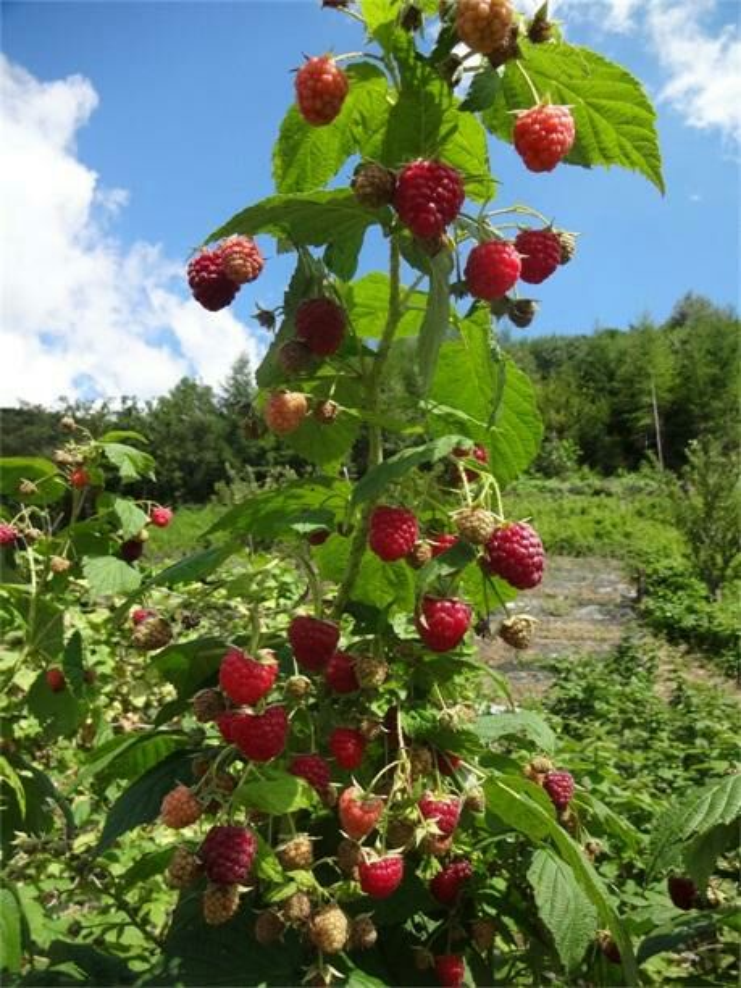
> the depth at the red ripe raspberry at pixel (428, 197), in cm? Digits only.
40.5
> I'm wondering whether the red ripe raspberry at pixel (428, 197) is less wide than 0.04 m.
yes
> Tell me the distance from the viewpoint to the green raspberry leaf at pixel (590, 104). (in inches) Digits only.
17.6
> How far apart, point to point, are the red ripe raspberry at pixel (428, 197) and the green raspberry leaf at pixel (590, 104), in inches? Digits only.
3.1
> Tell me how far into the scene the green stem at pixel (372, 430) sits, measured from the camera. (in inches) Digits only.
18.2
